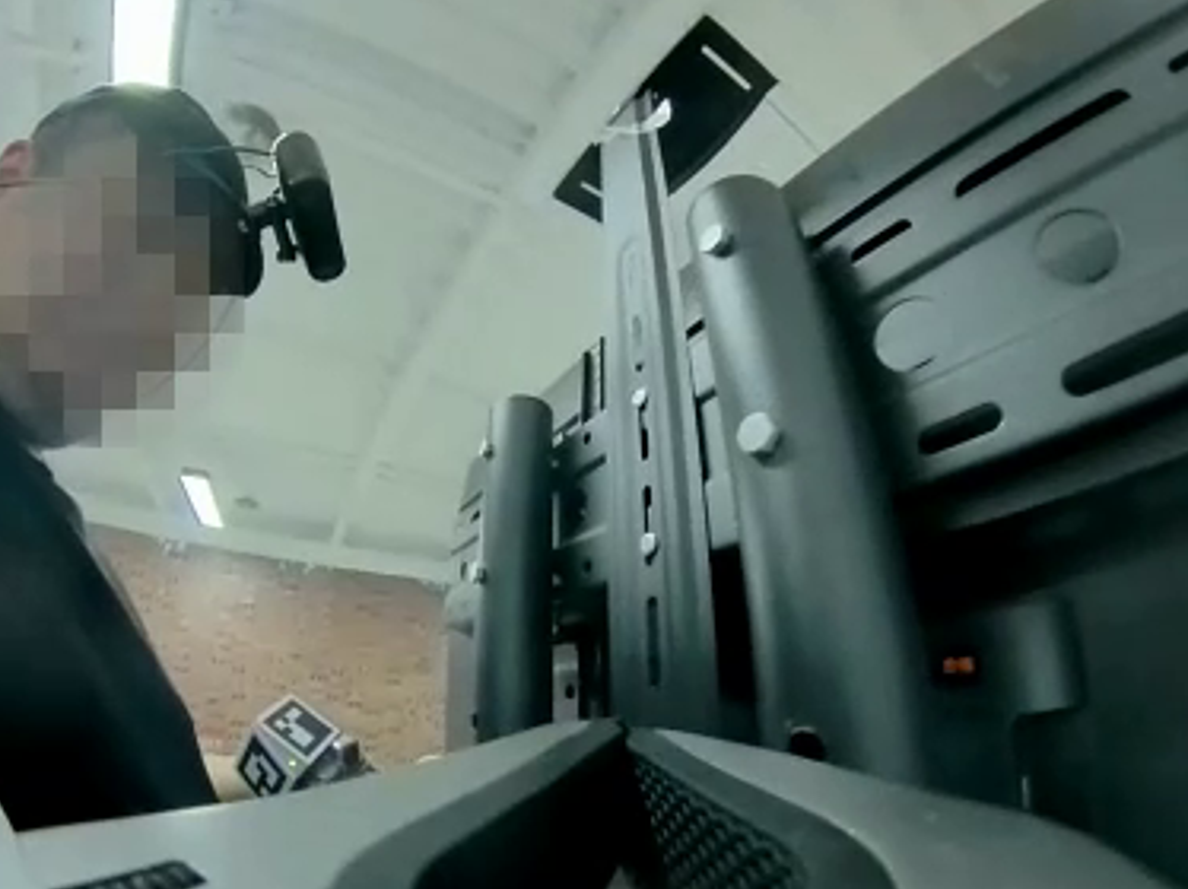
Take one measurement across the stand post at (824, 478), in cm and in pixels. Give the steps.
Physical size ≈ 4.6 cm
Opposite edges: (735, 492), (880, 471)
Size in pixels = √((880 − 735)² + (492 − 471)²) = 147 px
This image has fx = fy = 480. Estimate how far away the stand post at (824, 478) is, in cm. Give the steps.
Distance from the camera = focal length × physical size / size in pixels = 480 × 4.6 / 147 = 15.0 cm
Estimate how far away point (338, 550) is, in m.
4.136
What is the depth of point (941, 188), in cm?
23.9
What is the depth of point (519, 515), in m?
0.311
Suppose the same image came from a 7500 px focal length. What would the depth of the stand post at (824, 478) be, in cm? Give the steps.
Distance from the camera = focal length × physical size / size in pixels = 7500 × 4.6 / 147 = 234.7 cm
